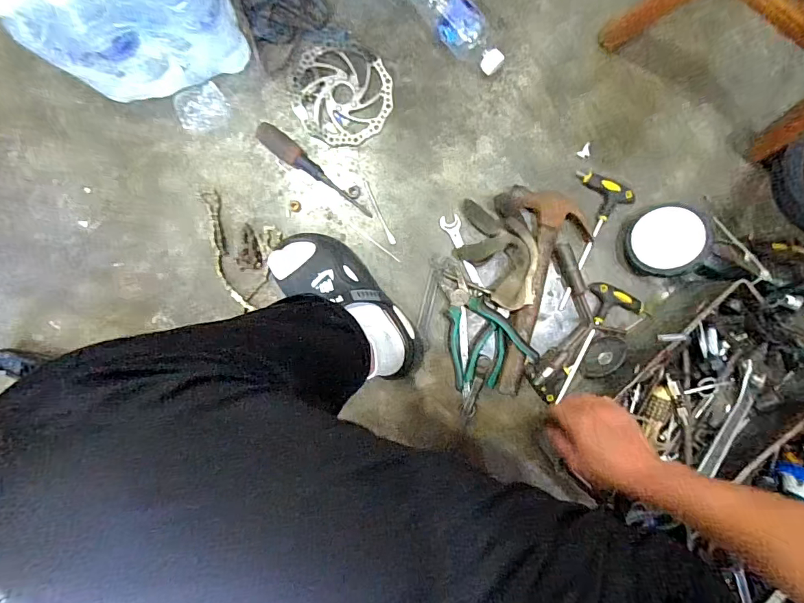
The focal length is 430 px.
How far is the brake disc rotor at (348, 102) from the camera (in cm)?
66.3
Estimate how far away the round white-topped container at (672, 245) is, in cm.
63.3
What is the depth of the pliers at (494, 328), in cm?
66.9
